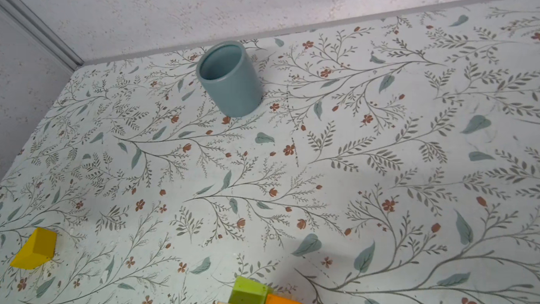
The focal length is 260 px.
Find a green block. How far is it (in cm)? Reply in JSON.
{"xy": [250, 293], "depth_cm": 20.7}
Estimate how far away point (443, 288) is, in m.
0.23
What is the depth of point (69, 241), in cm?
39.7
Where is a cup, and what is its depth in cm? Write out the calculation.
Position in the image: (235, 88)
Edges: (206, 91), (254, 69)
Apparent size = √((254 - 206)² + (91 - 69)²) = 53 px
Physical size ≈ 7.2 cm
Distance = focal length · physical size / apparent size = 260 · 7.2 / 53 = 35.3 cm
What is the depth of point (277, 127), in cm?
37.3
